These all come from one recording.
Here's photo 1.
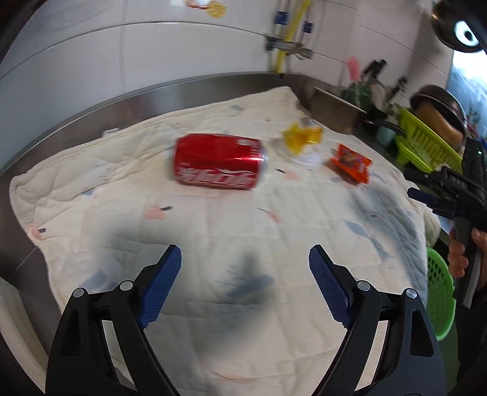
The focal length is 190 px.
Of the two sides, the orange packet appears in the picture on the right.
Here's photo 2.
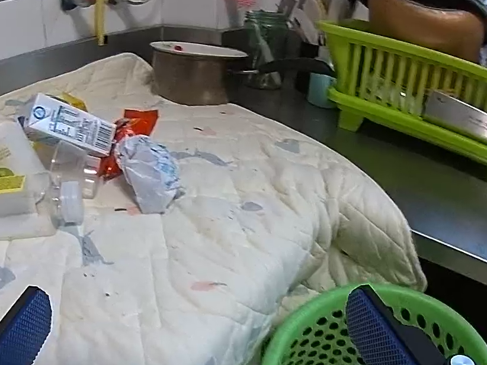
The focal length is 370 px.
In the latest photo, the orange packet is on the left.
